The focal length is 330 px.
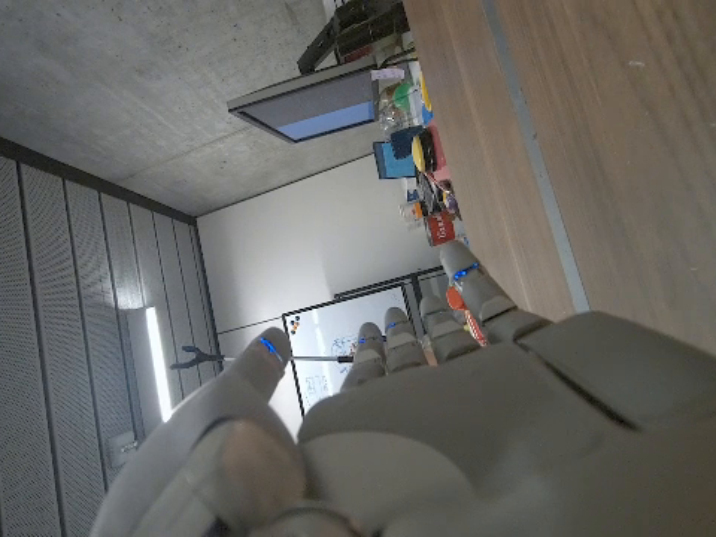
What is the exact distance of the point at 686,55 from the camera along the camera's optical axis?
0.138m

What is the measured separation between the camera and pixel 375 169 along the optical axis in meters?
2.349

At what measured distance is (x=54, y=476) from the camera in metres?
1.104

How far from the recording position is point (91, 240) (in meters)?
1.540

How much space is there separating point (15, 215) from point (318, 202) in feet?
5.390

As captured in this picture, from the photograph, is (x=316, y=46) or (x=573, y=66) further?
(x=316, y=46)

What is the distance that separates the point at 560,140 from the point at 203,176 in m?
2.140

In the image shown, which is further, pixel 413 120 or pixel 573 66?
pixel 413 120

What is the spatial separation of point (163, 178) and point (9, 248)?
2.846ft

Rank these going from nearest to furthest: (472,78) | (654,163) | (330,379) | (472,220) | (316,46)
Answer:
(654,163) < (472,78) < (472,220) < (316,46) < (330,379)

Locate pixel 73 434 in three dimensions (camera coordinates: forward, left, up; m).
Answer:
(1.215, 1.192, -0.640)

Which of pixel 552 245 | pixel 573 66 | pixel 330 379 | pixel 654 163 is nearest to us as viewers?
pixel 654 163

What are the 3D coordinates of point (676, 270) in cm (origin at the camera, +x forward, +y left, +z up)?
(16.4, -13.7, -0.2)

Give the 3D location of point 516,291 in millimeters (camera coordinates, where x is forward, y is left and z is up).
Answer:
(370, -162, -23)

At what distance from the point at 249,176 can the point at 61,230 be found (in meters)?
1.099

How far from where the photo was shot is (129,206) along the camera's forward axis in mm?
1851

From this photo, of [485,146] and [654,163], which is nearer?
[654,163]

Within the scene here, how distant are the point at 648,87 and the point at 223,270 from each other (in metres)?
2.565

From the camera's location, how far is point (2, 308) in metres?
1.079

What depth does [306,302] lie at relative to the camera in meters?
2.305

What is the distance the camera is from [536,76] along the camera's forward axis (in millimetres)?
237

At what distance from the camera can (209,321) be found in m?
2.358

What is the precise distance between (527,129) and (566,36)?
0.071 metres
